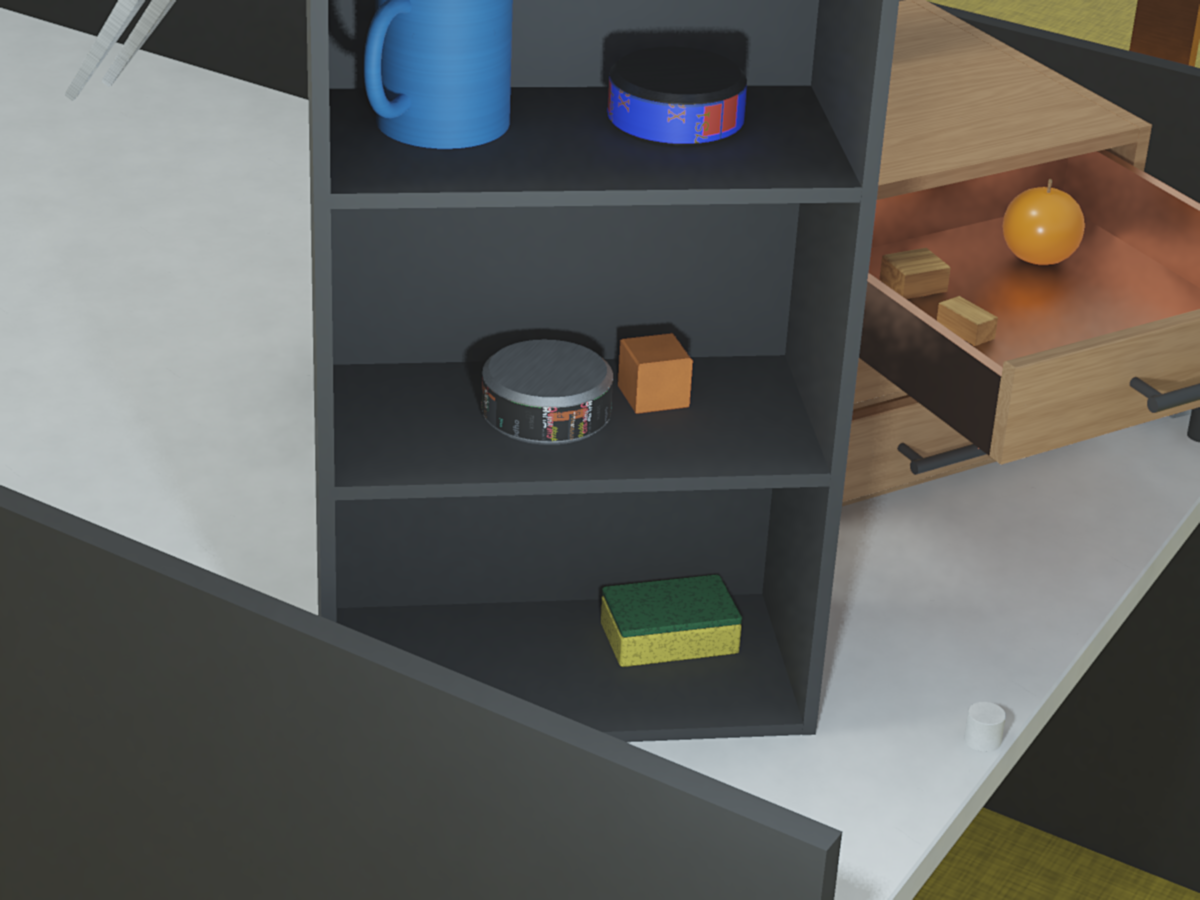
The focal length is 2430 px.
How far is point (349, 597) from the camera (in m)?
1.744
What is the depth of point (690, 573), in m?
1.770
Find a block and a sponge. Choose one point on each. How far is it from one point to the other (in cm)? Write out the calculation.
Block: at (967, 320), depth ≈ 174.3 cm
Sponge: at (670, 620), depth ≈ 169.8 cm
Offset in the image plane ≈ 30.1 cm
Depth offset = 174.3 - 169.8 = 4.5 cm
Distance = √(offset in the image plane² + depth offset²) = √(30.1² + 4.5²) = 30.4 cm
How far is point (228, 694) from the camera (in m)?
1.559
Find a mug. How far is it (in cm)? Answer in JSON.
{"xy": [440, 70], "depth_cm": 144.4}
